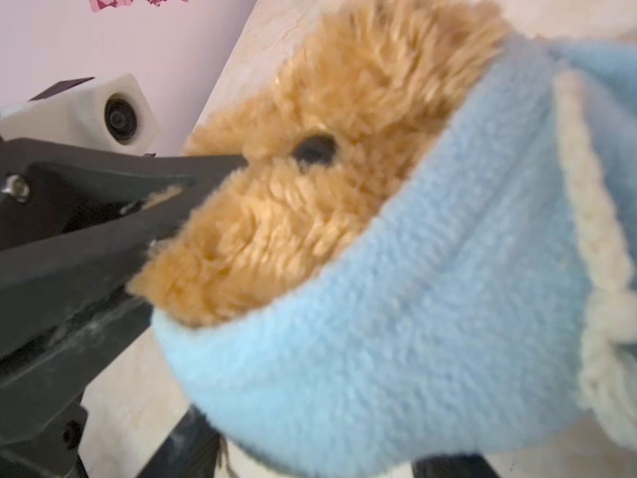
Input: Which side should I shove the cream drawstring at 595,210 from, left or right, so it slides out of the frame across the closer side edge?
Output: left
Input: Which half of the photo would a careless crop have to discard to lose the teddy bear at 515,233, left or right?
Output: right
